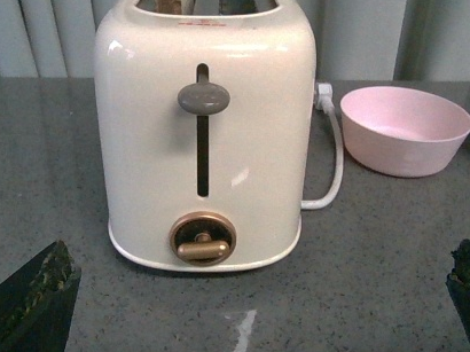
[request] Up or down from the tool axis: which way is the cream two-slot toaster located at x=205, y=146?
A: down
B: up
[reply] A
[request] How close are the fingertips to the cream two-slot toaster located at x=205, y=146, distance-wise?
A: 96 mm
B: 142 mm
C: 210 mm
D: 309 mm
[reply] B
